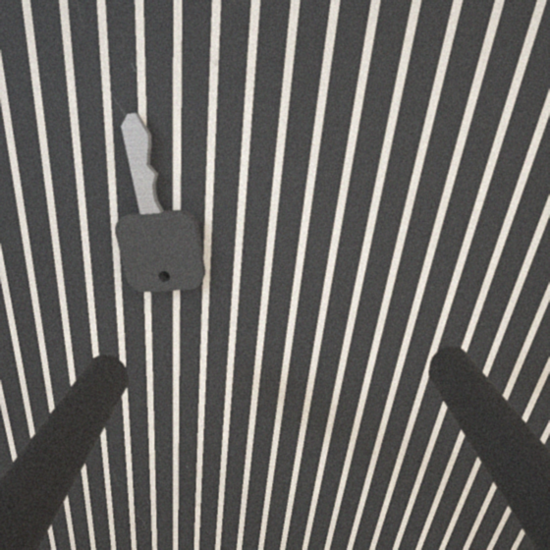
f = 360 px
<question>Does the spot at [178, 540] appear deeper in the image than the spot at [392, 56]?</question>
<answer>yes</answer>
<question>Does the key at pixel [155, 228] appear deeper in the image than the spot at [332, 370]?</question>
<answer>no</answer>
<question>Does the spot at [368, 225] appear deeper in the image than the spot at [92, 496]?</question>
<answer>no</answer>
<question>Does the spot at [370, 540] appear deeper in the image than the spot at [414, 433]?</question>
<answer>yes</answer>
